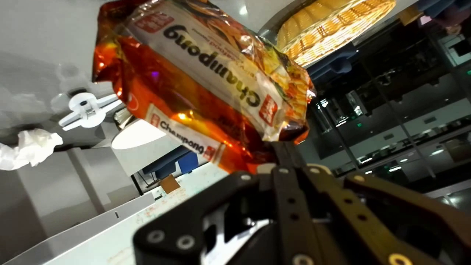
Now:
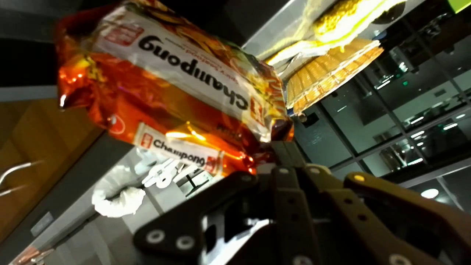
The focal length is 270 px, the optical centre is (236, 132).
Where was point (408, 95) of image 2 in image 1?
[362, 136]
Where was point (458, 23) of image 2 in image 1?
[406, 78]
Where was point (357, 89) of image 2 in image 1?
[316, 125]
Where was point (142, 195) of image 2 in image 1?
[54, 142]
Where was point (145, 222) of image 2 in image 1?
[57, 193]
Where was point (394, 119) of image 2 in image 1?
[350, 155]
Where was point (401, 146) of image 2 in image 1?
hidden
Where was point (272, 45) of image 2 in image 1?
out of view
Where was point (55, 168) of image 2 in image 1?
out of view
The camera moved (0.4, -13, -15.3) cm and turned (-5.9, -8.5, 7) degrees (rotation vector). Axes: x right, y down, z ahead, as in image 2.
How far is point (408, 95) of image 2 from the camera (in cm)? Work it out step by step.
Match in image 1: (362, 136)
Lens distortion: small
Without the rotation = (362, 136) rotated by (5.9, 8.5, -7) degrees = (414, 88)
Disparity in y = 88 − 95 = -7 px, too small to triangulate
Depth by eye ≈ 558.7 cm
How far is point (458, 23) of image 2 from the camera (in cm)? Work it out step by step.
Match in image 1: (406, 78)
Lens distortion: small
Without the rotation = (406, 78) rotated by (5.9, 8.5, -7) degrees = (464, 14)
Disparity in y = 14 − 23 = -9 px, too small to triangulate
Depth by eye ≈ 511.9 cm
